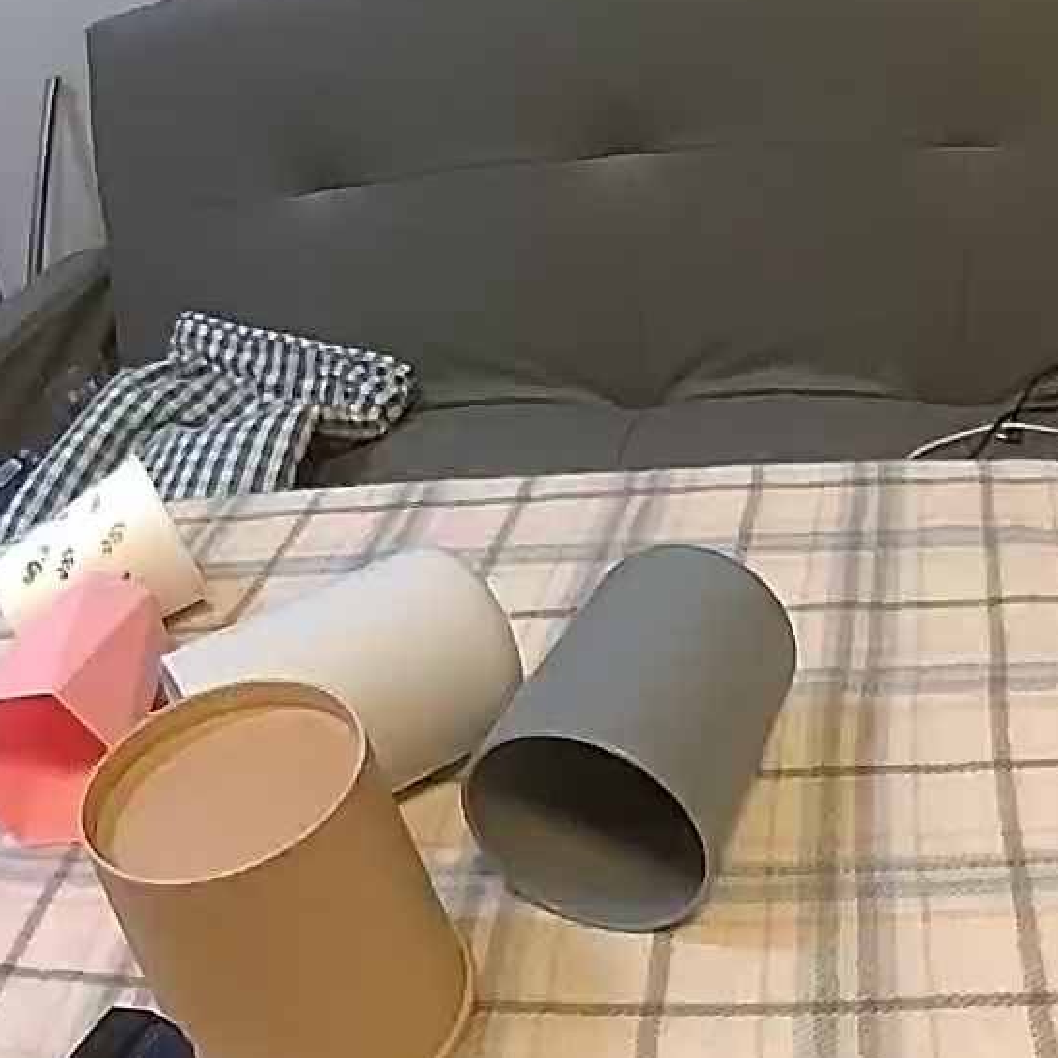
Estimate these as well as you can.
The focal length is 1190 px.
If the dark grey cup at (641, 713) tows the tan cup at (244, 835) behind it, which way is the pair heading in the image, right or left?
Right.
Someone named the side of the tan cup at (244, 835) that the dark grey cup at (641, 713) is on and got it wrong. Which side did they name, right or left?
Left.
